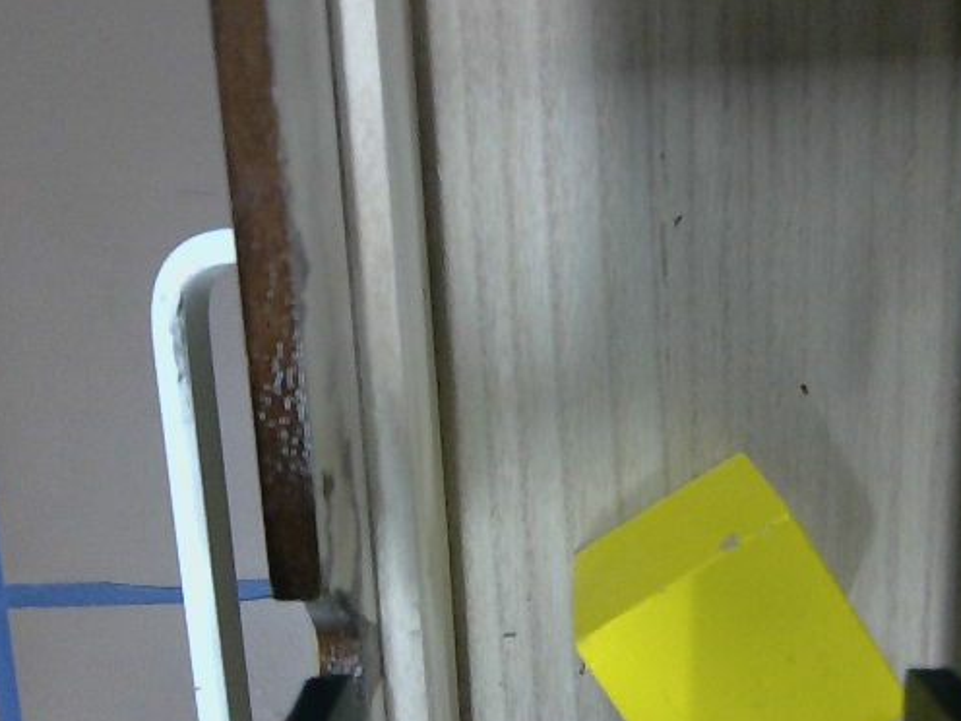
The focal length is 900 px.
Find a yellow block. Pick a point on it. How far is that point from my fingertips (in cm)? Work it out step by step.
Where the fingertips would meet: pixel (623, 692), depth ~ 16.0 cm
Yellow block: pixel (717, 632), depth ~ 19.1 cm
Forward = object depth - fingertip depth = 19.1 - 16.0 = 3.1 cm
Right of the fingertips ~ 2.3 cm
Down from the fingertips ~ -0.1 cm
Distance = sqrt(forward**2 + right**2 + down**2) = sqrt(3.1**2 + 2.3**2 + (-0.1)**2) = 3.9 cm
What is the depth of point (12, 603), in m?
0.386
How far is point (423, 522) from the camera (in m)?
0.213
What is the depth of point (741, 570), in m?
0.190
